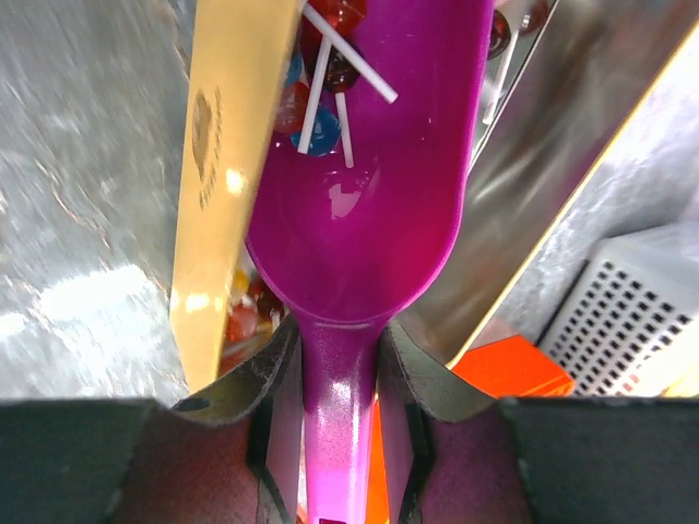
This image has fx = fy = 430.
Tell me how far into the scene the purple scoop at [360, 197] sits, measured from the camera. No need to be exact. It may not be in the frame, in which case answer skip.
13 cm
